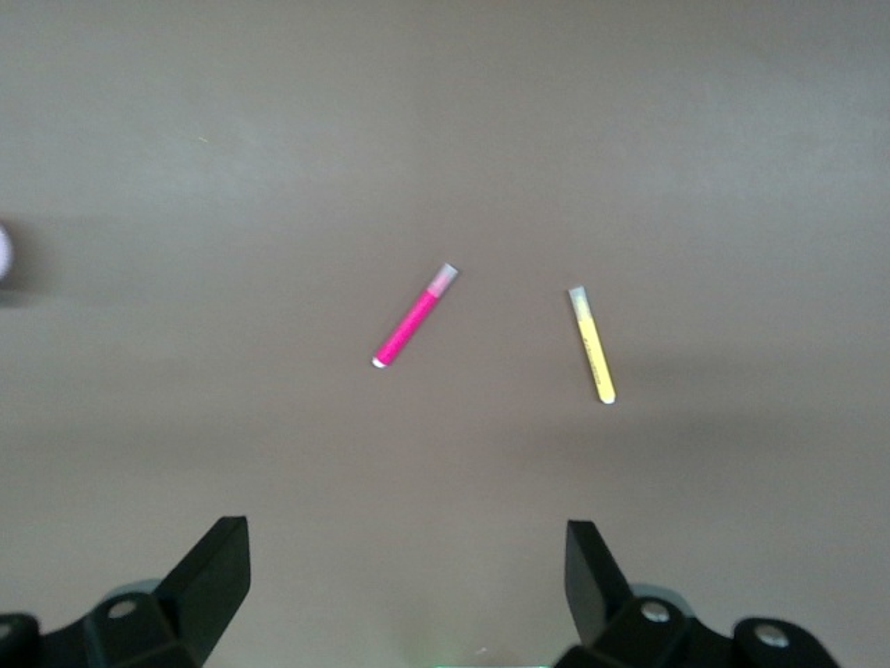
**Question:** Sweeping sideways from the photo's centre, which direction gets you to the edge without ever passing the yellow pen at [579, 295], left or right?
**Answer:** left

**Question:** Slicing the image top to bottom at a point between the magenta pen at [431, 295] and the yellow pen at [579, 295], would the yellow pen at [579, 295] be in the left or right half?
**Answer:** right

